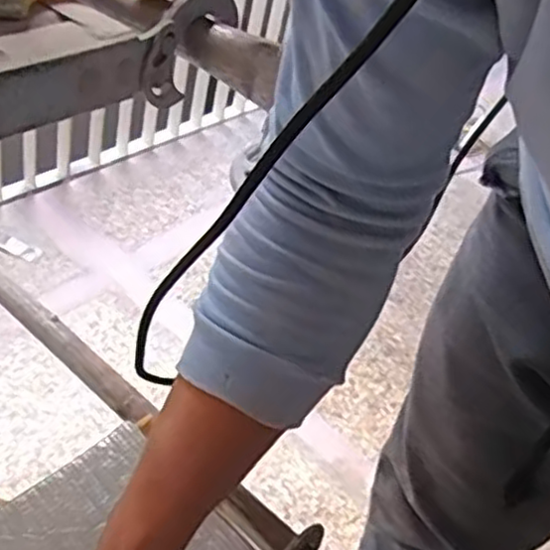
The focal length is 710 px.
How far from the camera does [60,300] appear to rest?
1.455 metres

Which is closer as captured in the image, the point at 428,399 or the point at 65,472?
the point at 65,472

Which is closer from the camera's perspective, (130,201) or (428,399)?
(428,399)

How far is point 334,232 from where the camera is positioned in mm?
398

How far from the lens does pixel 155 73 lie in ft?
1.550

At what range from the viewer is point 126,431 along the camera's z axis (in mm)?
618

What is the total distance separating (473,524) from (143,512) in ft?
1.142

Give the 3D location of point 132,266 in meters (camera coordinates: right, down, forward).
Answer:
(-0.316, -0.019, 1.548)

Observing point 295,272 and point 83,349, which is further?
point 83,349

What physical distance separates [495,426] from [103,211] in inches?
51.31

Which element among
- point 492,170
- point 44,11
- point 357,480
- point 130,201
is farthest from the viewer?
point 130,201

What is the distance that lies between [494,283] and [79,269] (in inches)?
45.26

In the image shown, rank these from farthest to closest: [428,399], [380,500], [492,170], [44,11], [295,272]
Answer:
[380,500] > [428,399] > [492,170] > [44,11] > [295,272]

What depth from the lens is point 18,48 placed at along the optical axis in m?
0.396

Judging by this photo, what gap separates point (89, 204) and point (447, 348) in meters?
1.279

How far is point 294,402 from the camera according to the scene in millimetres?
416

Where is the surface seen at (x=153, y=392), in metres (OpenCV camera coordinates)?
(-0.227, 0.217, 1.313)

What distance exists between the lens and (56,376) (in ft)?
4.289

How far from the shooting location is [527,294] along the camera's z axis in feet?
1.700

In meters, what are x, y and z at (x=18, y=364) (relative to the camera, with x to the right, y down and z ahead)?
(-0.485, 0.170, 1.308)

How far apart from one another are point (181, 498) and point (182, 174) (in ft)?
5.133

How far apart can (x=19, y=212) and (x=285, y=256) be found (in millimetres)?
1378

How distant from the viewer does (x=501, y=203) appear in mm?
543
